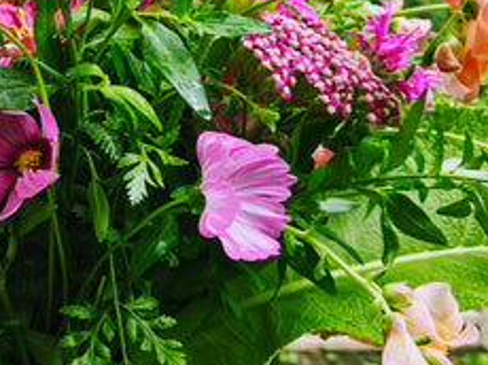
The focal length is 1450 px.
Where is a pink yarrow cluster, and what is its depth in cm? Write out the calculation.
Position in the image: (340, 64)
Opposite edges: (242, 41), (429, 88)
Size in pixels = √((429 − 242)² + (88 − 41)²) = 193 px
True size ≈ 7.7 cm
Depth = focal length × true size / size in pixels = 1450 × 7.7 / 193 = 57.8 cm
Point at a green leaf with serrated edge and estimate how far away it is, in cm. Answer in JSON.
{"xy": [353, 313], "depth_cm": 66.0}
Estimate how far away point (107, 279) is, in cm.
62.9
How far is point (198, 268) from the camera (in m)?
0.651
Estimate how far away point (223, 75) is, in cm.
60.7
